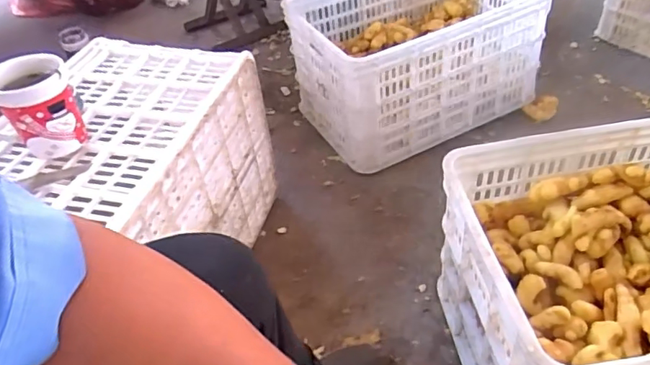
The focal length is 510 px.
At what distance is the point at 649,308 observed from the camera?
2.043 feet

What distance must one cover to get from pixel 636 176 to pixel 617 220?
2.76 inches

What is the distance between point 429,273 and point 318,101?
0.51 m

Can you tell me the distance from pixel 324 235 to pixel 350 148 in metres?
0.24

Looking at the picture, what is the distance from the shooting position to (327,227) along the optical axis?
1.03 m

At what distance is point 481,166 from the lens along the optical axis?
0.74 m

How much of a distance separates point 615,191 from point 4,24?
2050mm

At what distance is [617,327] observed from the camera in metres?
0.62

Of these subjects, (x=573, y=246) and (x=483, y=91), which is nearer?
(x=573, y=246)

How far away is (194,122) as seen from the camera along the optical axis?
2.432 ft

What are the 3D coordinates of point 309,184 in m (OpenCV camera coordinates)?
(-0.032, 0.005, 1.123)

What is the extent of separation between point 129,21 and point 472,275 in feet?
5.42

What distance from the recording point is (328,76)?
1.08 metres

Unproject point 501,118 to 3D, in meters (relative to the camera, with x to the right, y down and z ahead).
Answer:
(0.433, -0.157, 1.236)

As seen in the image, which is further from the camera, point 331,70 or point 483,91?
point 483,91

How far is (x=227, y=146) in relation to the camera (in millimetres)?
840

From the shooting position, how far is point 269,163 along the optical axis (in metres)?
1.04

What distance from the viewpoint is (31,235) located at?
27.2 centimetres

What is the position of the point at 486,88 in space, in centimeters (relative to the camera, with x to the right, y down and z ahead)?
(37.3, -21.7, 116.1)

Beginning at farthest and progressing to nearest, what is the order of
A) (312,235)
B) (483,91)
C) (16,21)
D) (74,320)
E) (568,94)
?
(16,21) → (568,94) → (483,91) → (312,235) → (74,320)

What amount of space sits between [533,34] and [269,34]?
2.763 ft

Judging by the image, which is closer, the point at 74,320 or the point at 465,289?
the point at 74,320

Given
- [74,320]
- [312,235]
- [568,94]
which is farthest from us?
[568,94]
